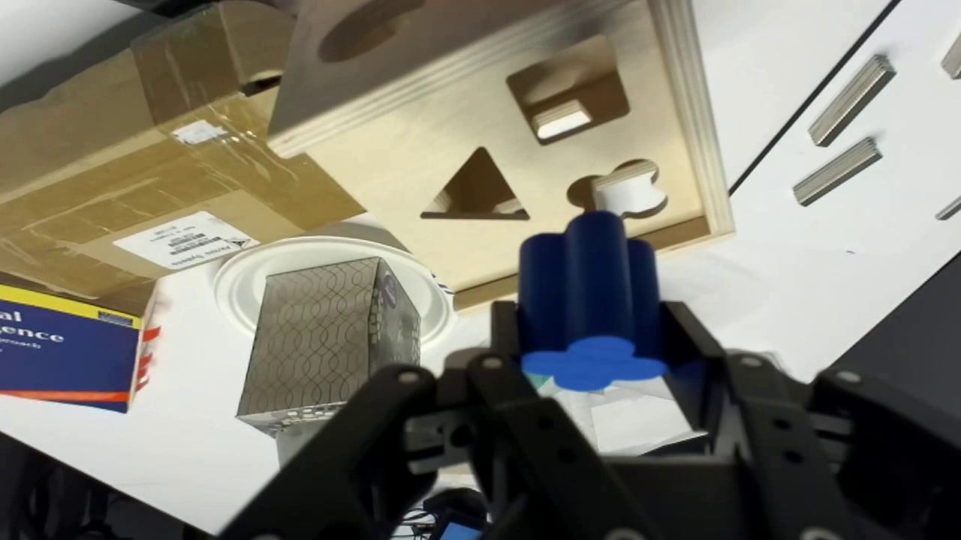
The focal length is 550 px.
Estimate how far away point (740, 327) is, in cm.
60.5
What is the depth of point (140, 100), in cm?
26.8
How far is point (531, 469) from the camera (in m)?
0.086
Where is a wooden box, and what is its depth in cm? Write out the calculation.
Pixel: (495, 117)
Edges: (279, 154), (718, 154)
Size in pixels = 718 - 279 = 439 px
Real size: about 15.5 cm
Depth = focal length * real size / size in pixels = 550 * 15.5 / 439 = 19.4 cm
